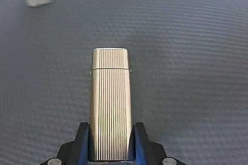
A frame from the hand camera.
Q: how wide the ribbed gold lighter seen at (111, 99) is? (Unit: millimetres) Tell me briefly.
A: The ribbed gold lighter seen at (111, 99): about 28 mm.
